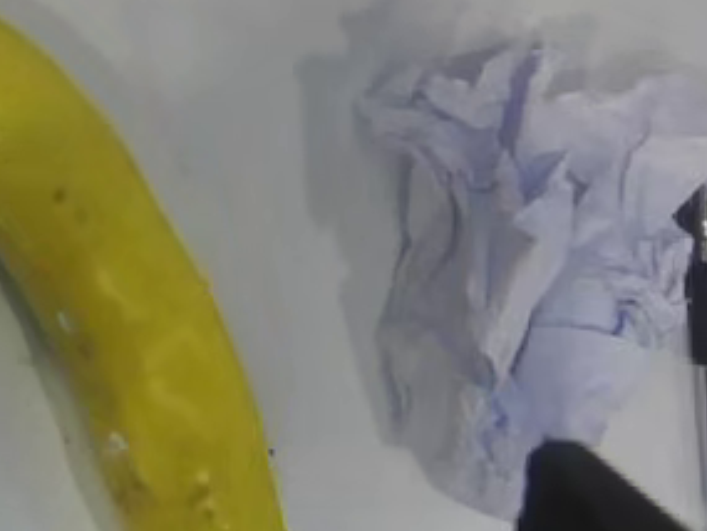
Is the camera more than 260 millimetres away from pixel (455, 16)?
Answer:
yes
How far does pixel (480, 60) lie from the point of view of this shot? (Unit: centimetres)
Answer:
32.5 centimetres
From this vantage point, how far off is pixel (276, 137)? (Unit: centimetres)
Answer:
29.3 centimetres
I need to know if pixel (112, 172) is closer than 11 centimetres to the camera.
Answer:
no
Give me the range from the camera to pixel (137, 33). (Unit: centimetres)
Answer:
27.2 centimetres
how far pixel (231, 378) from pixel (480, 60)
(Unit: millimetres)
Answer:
122 millimetres
